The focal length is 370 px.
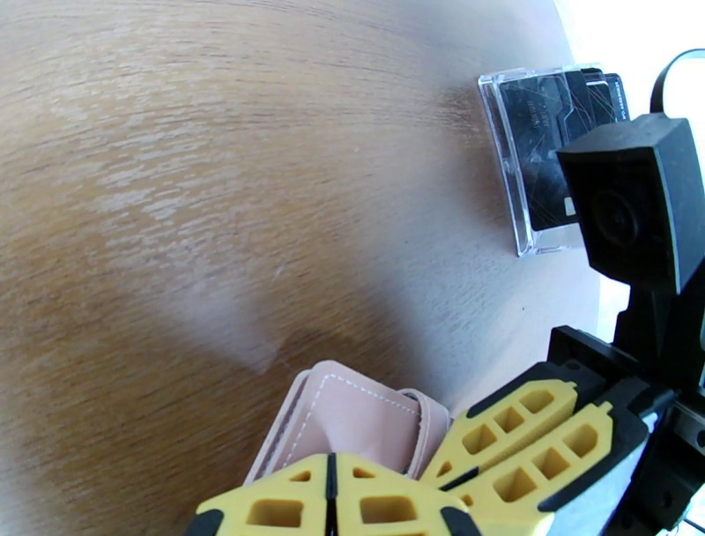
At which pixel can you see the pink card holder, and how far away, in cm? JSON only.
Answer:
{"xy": [349, 419], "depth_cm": 9.4}

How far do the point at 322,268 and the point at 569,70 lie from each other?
17.5 cm

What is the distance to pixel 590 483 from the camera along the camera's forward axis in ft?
0.207

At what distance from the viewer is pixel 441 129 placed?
0.131 m

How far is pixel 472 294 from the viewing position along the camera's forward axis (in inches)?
6.09

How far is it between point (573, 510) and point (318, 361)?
0.082 meters

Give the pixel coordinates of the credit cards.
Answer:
[551, 149]

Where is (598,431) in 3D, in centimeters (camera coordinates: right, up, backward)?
(7.3, -4.3, -7.6)

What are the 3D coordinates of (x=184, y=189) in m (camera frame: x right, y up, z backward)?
(-0.032, 0.018, -0.072)

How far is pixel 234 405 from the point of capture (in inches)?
3.31

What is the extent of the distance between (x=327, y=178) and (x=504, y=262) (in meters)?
0.121

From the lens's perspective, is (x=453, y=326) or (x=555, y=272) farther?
(x=555, y=272)

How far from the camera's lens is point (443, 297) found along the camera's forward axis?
0.456 feet

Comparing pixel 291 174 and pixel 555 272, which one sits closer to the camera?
pixel 291 174

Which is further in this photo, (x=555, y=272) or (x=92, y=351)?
(x=555, y=272)

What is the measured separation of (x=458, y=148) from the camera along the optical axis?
14.0 centimetres

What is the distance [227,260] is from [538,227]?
17.3 cm

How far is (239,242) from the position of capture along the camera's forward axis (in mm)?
82

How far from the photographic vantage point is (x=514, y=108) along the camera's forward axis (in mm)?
159

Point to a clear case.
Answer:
(505, 167)
